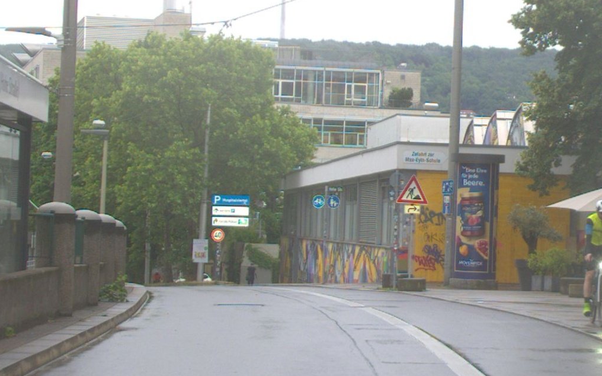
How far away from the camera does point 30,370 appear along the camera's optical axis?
17.0m

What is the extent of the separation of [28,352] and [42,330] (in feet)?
10.8

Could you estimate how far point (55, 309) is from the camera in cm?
2346

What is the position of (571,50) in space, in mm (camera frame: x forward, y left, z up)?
(62115, -8303, 4192)

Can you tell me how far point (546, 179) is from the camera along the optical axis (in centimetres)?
6229

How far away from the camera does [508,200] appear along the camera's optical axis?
6195cm

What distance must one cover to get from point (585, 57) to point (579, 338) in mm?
39378

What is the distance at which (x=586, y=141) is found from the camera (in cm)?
6261

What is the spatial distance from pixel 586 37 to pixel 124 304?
116 feet

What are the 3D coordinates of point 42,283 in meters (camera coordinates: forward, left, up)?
(22.16, 2.80, -1.03)

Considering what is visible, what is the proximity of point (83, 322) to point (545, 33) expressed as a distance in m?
41.0

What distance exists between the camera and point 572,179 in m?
66.7

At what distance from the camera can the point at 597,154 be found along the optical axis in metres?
61.9

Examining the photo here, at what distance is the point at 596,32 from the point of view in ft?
201

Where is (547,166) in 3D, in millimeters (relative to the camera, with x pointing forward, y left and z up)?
(61930, -7540, 652)

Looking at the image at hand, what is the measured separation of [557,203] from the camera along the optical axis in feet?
185
